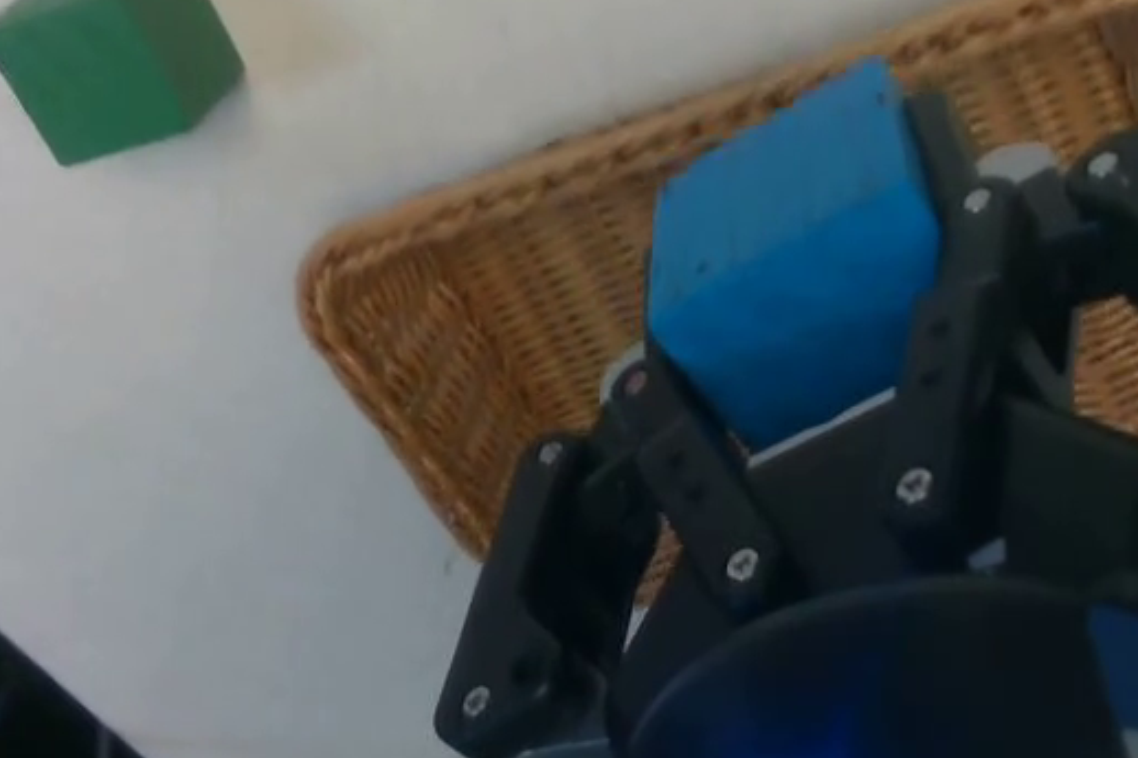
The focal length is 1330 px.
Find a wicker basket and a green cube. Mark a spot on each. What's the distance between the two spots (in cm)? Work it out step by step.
Wicker basket: at (469, 310), depth ≈ 49.5 cm
Green cube: at (117, 53), depth ≈ 40.3 cm
Gap across the image ≈ 11.5 cm
Depth gap = 49.5 − 40.3 = 9.2 cm
Straight-line distance = √(gap across the image² + depth gap²) = √(11.5² + 9.2²) = 14.7 cm
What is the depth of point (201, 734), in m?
0.69
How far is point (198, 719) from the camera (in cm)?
68.4
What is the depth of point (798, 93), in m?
0.38
